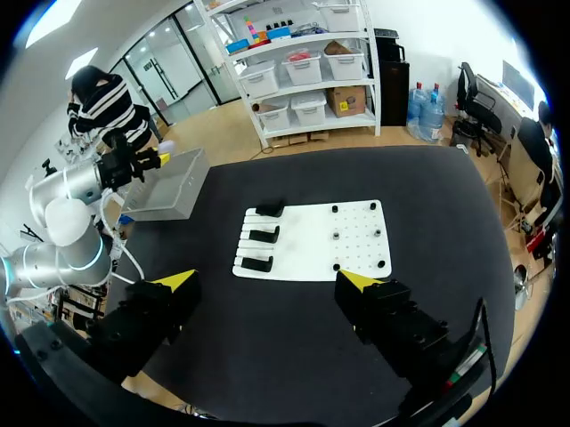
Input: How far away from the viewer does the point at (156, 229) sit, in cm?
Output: 51.5
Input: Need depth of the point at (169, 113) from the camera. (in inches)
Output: 133.2
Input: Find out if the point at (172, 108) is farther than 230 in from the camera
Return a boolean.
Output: False
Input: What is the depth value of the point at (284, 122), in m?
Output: 1.610
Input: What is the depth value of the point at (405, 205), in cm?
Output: 32.0
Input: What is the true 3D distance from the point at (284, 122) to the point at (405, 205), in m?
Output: 1.517
